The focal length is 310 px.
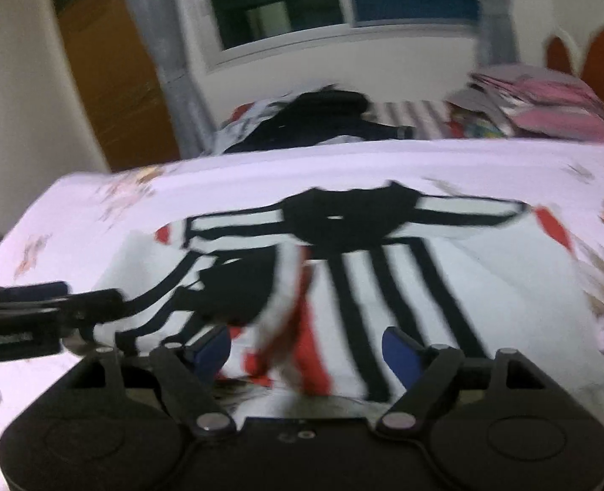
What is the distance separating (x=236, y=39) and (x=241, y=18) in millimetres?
147

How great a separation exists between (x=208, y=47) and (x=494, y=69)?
1.606 meters

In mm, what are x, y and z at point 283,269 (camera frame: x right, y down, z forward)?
(-16, 20, 268)

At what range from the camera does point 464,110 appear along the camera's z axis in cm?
107.0

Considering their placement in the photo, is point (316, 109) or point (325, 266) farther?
point (316, 109)

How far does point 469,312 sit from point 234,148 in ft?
3.516

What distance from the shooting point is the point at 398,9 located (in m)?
1.343

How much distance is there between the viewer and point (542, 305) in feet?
0.589

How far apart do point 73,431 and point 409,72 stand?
6.277 ft

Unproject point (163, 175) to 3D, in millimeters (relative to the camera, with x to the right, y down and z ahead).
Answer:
(-270, -137, 563)

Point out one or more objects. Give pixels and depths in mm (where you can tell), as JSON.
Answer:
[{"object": "striped sweater", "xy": [463, 274], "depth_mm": 229}, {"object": "bed", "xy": [82, 207], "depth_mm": 545}, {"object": "sleeve", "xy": [239, 291]}]

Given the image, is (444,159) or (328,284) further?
(444,159)

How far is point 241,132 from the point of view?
1.230m

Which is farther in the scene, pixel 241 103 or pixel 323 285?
pixel 241 103

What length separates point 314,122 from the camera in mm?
1130

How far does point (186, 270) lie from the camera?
31.1 cm

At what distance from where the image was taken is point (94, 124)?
2023 mm

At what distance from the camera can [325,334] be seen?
21.6 cm
